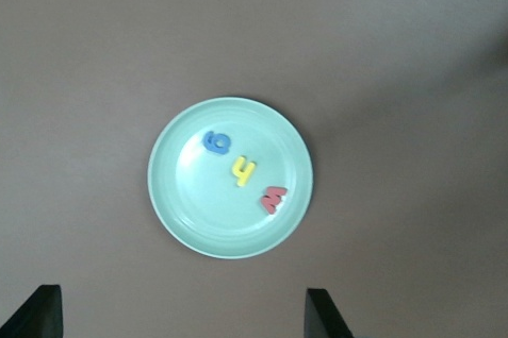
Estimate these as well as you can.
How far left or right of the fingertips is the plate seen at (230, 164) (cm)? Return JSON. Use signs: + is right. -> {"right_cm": 3.4}
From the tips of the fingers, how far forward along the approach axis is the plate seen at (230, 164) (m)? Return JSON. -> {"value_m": 0.357}
